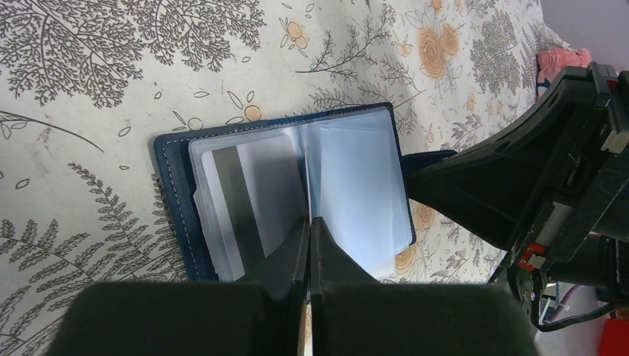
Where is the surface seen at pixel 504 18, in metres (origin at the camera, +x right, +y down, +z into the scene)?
(0.241, -0.202, 0.403)

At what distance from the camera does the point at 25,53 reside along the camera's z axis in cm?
11.3

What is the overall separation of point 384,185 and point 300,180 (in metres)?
0.06

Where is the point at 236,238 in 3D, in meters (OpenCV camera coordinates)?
(-0.036, 0.028, 0.145)

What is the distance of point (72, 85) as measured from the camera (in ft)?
0.39

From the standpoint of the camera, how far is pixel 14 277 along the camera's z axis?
10.7 centimetres

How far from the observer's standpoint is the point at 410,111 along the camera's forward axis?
0.26 metres

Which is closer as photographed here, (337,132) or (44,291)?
(44,291)

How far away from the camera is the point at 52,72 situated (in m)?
0.12

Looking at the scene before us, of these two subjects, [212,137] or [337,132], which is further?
[337,132]

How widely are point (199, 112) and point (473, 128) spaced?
282 mm

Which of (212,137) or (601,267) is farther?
(601,267)

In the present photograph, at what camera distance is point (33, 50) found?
11.4 cm

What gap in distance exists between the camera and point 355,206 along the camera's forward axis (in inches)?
7.63

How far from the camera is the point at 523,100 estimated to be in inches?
16.77

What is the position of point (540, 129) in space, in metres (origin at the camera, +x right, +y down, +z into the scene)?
(0.110, -0.024, 0.154)

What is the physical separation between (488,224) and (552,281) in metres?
0.29

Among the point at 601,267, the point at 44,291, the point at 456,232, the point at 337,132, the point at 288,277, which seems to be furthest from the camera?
the point at 601,267

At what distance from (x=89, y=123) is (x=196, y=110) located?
0.140ft

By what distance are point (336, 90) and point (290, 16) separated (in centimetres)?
5.1

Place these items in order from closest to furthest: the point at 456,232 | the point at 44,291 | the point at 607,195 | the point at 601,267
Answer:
the point at 44,291 → the point at 607,195 → the point at 456,232 → the point at 601,267

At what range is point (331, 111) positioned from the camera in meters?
0.20

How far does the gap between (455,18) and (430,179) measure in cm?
20.1
